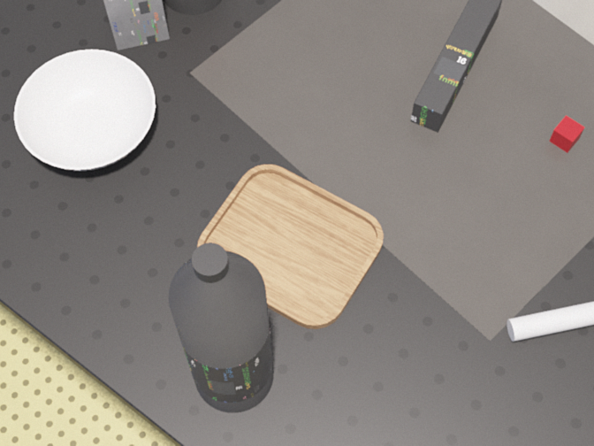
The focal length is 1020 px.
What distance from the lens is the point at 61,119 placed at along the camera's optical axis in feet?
4.147

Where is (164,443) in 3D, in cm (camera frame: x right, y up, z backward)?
(-25.3, -42.3, -194.3)

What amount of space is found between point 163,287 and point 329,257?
7.63 inches

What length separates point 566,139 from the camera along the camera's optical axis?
1.221m

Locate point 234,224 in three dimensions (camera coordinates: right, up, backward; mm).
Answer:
(-74, -2, -1199)

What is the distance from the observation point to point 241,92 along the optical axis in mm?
1284

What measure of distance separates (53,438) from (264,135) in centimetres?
96.9

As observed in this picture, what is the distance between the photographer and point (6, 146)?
1253 mm

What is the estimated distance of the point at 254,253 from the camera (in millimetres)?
1182

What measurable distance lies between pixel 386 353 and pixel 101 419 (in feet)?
3.251

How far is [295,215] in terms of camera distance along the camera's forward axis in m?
1.203

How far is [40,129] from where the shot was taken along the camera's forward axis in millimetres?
1243

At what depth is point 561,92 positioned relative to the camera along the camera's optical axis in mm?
1278

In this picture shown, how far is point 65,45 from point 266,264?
41.1 cm

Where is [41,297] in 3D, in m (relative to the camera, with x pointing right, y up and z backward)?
(-0.293, -0.086, -1.164)

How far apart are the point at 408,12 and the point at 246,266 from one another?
570 mm

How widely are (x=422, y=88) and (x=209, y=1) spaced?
1.015ft

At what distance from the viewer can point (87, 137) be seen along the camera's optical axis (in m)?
1.253
